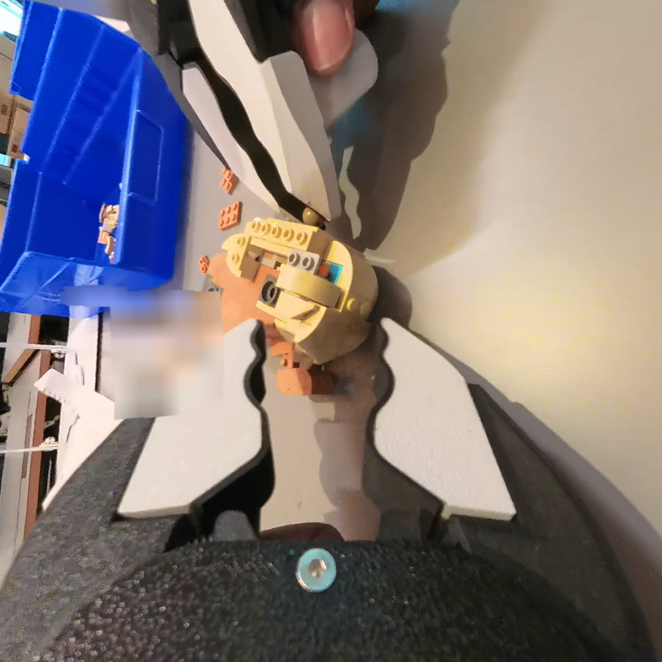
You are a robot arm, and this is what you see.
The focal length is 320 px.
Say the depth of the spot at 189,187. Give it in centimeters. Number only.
31.0
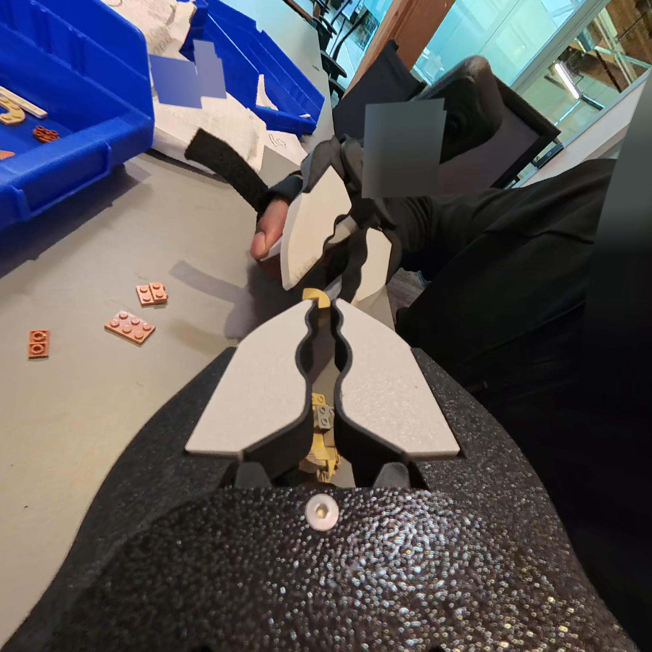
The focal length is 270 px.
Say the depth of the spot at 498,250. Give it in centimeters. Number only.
34.5
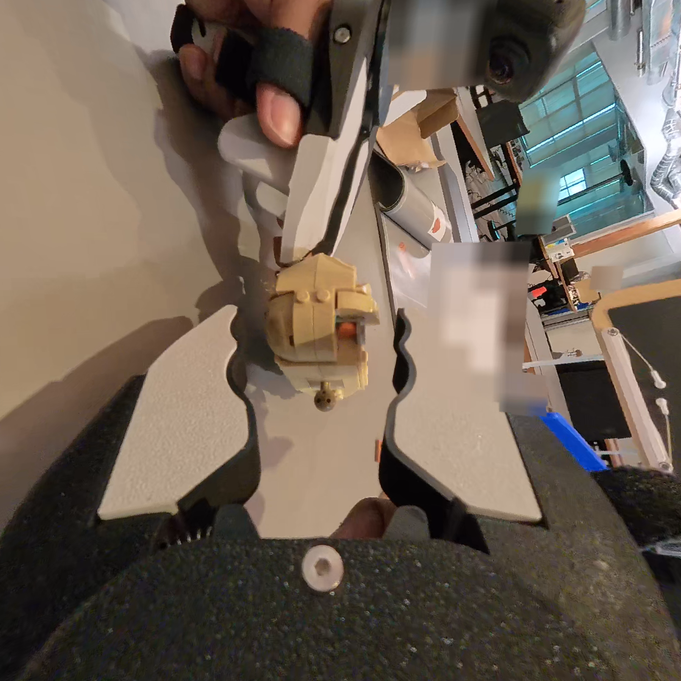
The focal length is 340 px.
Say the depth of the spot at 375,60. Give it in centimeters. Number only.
15.9
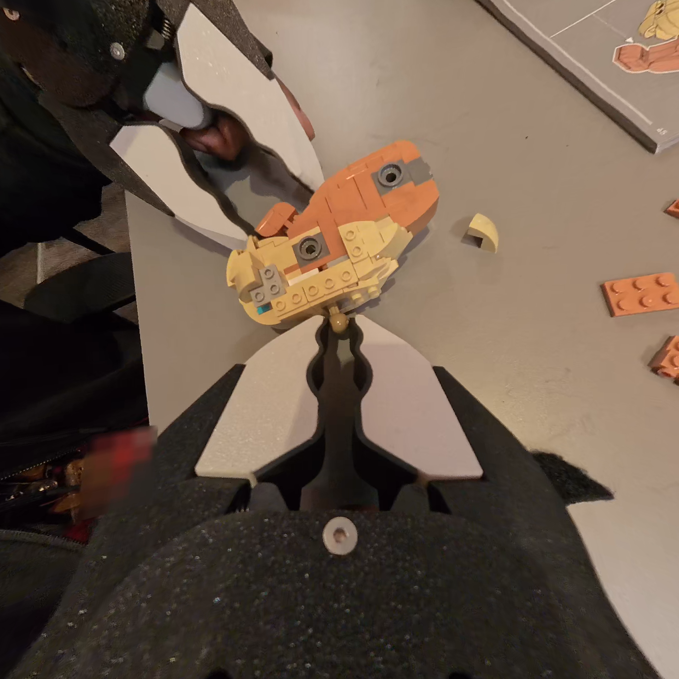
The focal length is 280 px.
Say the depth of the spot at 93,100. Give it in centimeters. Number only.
13.2
